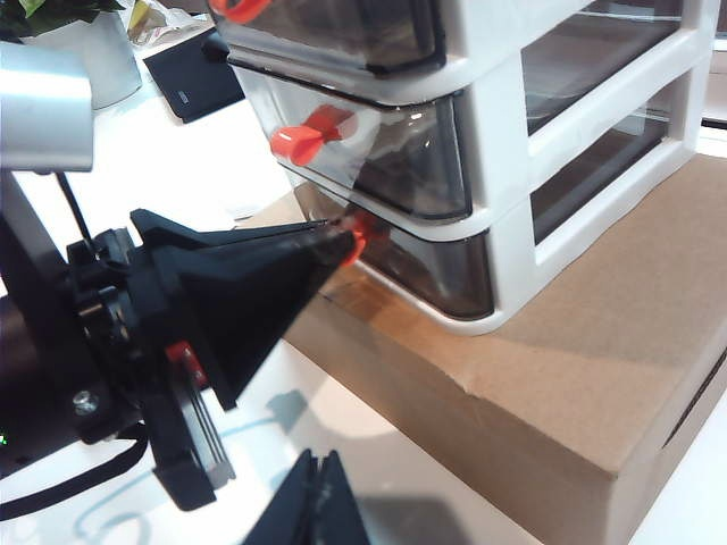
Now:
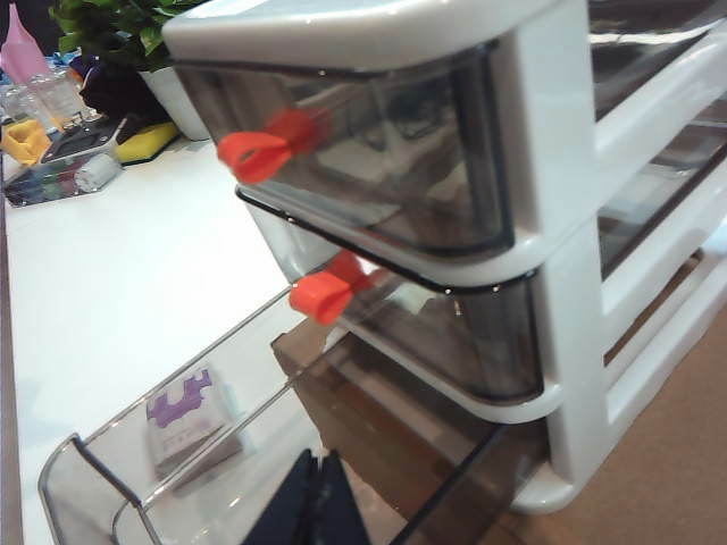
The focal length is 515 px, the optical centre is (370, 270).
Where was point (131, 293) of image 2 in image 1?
hidden
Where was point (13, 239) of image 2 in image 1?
out of view
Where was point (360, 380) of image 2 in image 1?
hidden
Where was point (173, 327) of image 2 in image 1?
hidden
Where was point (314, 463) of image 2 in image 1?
on the gripper
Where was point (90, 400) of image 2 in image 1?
hidden
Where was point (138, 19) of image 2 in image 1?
out of view
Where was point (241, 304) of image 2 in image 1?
hidden
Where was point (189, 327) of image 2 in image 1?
hidden
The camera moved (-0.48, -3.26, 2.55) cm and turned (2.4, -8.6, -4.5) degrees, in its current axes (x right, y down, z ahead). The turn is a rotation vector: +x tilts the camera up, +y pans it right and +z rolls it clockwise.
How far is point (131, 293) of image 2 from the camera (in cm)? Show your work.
Match in image 1: hidden, so can't triangulate
Depth by eye ~ 55.5 cm
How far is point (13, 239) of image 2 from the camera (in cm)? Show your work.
Match in image 1: out of view, so can't triangulate
Depth by eye ~ 79.7 cm
